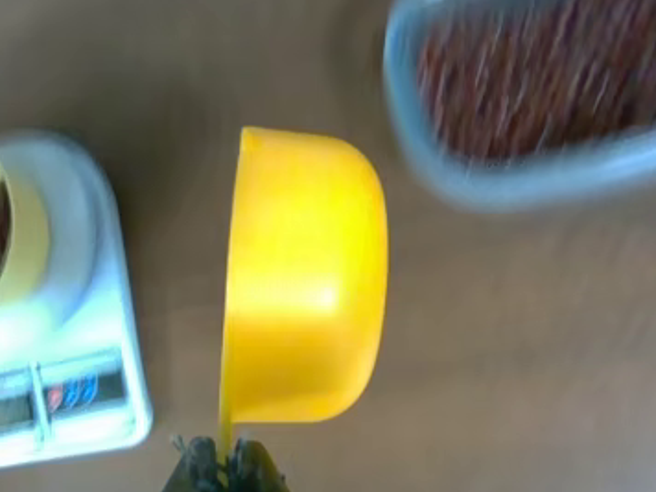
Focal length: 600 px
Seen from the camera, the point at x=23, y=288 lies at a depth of 14 in.
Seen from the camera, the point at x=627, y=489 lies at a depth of 12 in.
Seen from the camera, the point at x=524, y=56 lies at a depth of 13 in.
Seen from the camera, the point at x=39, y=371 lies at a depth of 15 in.
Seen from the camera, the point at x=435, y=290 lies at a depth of 14 in.
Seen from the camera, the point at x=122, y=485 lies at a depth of 15 in.
